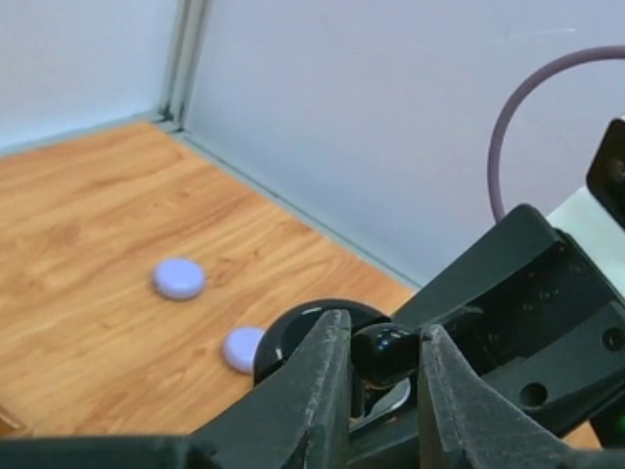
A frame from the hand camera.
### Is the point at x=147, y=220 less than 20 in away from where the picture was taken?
No

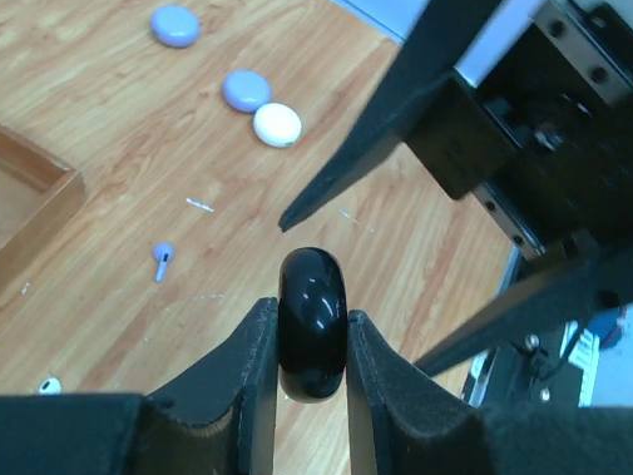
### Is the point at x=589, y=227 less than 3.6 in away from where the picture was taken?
No

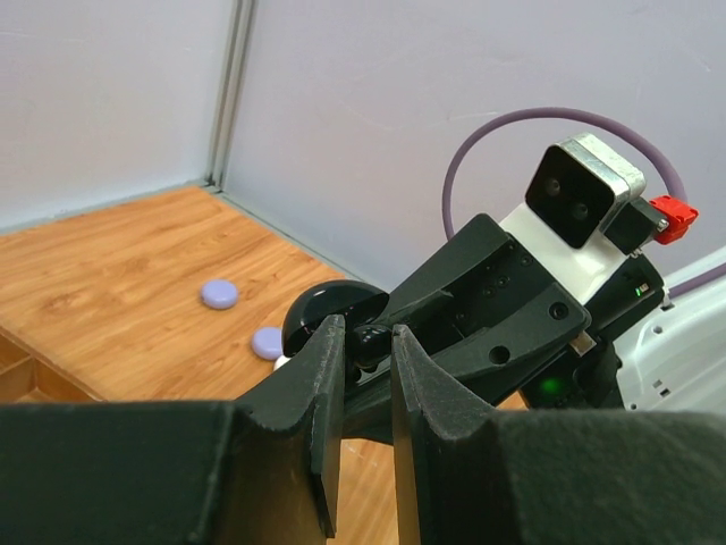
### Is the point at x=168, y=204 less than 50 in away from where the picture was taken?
Yes

